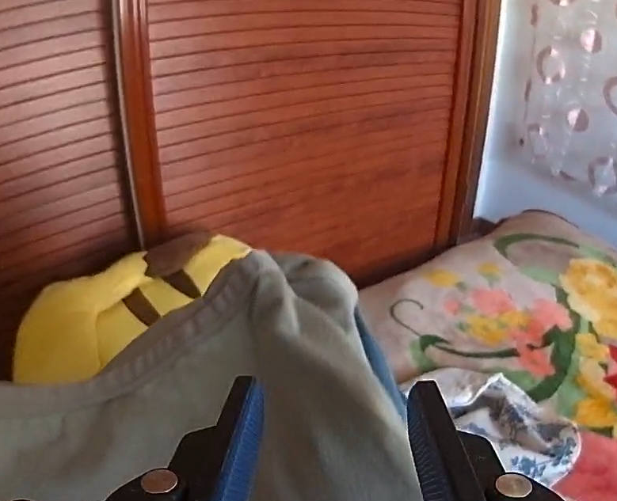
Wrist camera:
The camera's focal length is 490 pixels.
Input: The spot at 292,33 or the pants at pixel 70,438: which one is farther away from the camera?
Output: The spot at 292,33.
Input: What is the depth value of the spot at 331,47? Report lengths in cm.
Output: 73.8 cm.
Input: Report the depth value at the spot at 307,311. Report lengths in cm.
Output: 17.8 cm.
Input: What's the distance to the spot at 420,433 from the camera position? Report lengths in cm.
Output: 9.7 cm.
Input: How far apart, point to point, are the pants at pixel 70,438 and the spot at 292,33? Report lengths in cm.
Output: 65.8 cm.
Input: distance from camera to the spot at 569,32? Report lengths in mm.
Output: 1502 mm.
